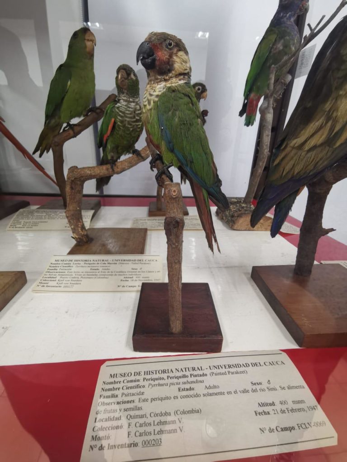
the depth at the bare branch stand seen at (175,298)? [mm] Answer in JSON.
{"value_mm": 236}

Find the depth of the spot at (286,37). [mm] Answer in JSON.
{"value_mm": 365}

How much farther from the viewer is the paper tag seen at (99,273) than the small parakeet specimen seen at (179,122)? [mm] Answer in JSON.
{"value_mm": 75}

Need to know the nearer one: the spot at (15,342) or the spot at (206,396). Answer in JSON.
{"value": "spot at (206,396)"}

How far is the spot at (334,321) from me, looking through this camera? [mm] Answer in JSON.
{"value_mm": 255}

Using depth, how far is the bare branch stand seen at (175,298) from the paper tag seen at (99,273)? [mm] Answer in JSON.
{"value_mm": 130}

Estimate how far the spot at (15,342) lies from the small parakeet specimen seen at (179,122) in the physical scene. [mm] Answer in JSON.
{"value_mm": 244}

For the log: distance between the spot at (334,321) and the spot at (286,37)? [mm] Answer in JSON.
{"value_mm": 346}

